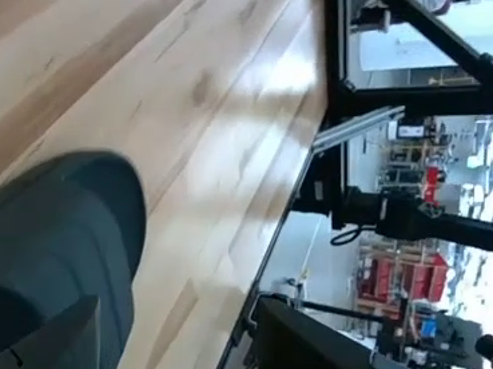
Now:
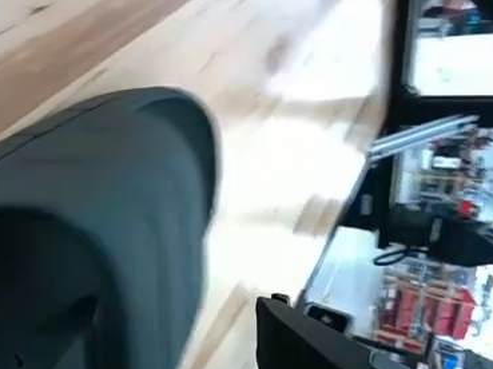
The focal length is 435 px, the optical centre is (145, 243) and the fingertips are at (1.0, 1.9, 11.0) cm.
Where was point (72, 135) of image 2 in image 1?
[18, 211]
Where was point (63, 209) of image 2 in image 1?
[10, 282]
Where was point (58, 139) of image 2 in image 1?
[6, 216]
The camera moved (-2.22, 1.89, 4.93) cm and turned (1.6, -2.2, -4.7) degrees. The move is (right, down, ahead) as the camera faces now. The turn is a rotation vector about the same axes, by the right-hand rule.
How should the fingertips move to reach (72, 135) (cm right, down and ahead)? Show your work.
Same point in image 1: (18, 211)
Lens distortion: small
With the camera's turn undone = (18, 211) rotated by (-1.6, 2.2, 4.7) degrees = (39, 214)
Disparity in y = 214 - 135 = 79 px
Pixels from centre = 214 - 243 = -29 px
Depth = (focal length * move down - pixels from centre * move ahead) / disparity = (435 * 1.89 - (-29) * 4.93) / 79 = (822.15 - (-142.97)) / 79 = 965.12 / 79 = 12.2 cm
Right of the camera = (x - centre x) * depth / focal length = (72 - 145) * 12.2 / 435 = -2.0 cm
Down from the camera = (y - centre y) * depth / focal length = (135 - 243) * 12.2 / 435 = -3.0 cm
From the fingertips = (right, down, depth) - fingertips = (-2.0, -3.0, 12.2) - (1.0, 1.9, 11.0) = (-3.0, -4.9, 1.2) cm
Is that point where the fingertips would close? no
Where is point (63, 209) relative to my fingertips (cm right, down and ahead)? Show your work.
Same point in image 1: (10, 282)
Lens distortion: small
With the camera's turn undone = (10, 282) rotated by (-1.6, 2.2, 4.7) degrees = (25, 283)
Disparity in y = 283 - 209 = 74 px
Pixels from centre = 283 - 243 = 40 px
Depth = (focal length * move down - pixels from centre * move ahead) / disparity = (435 * 1.89 - 40 * 4.93) / 74 = (822.15 - 197.2) / 74 = 624.95 / 74 = 8.4 cm
Right of the camera = (x - centre x) * depth / focal length = (63 - 145) * 8.4 / 435 = -1.6 cm
Down from the camera = (y - centre y) * depth / focal length = (209 - 243) * 8.4 / 435 = -0.7 cm
From the fingertips = (right, down, depth) - fingertips = (-1.6, -0.7, 8.4) - (1.0, 1.9, 11.0) = (-2.6, -2.6, -2.6) cm
Is that point where the fingertips would close? no
